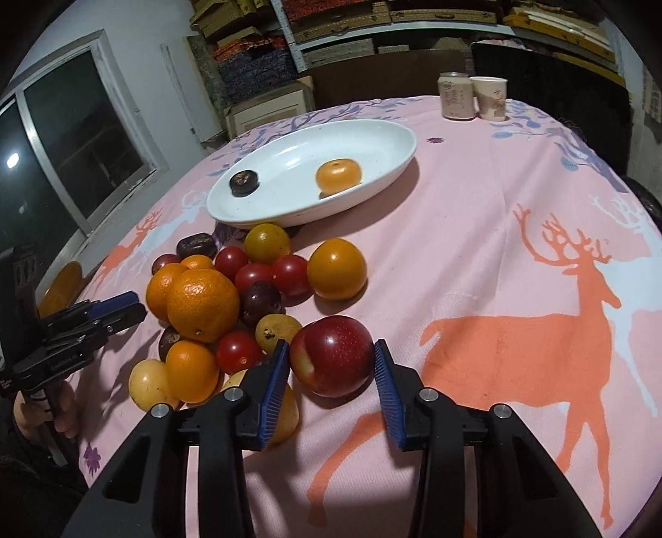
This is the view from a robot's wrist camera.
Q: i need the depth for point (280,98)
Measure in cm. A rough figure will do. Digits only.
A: 116
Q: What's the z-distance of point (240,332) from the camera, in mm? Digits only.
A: 141
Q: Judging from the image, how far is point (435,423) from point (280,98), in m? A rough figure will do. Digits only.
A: 1.59
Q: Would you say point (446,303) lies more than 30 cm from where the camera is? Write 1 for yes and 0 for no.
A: 0
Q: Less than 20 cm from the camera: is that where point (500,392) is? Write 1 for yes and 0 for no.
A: 1
